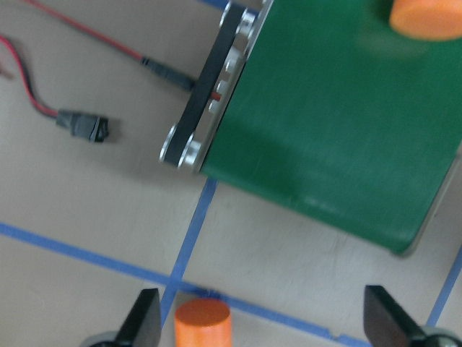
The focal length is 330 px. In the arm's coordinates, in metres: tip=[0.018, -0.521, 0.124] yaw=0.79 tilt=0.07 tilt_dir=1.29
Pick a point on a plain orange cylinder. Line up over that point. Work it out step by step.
Plain orange cylinder: pixel (203, 319)
Where the gripper would land: (239, 229)
Error right in the picture: about -0.032 m
Error up in the picture: about -0.063 m
Picture right, in the arm's axes = (cos(yaw), sin(yaw)) = (cos(0.79), sin(0.79)) = (0.704, 0.710)
Picture up, in the arm's axes = (-sin(yaw), cos(yaw)) = (-0.710, 0.704)
Move = error right * picture right + error up * picture up = -0.032 * (0.704, 0.710) + (-0.063) * (-0.710, 0.704) = (0.022, -0.067) m
Target = tip + move = (0.018, -0.521) + (0.022, -0.067) = (0.040, -0.588) m
Length of the move = sqrt(0.022^2 + (-0.067)^2) = 0.071 m
Lined up before moving (within 0.02 m)? 0.071 >= 0.02, so no
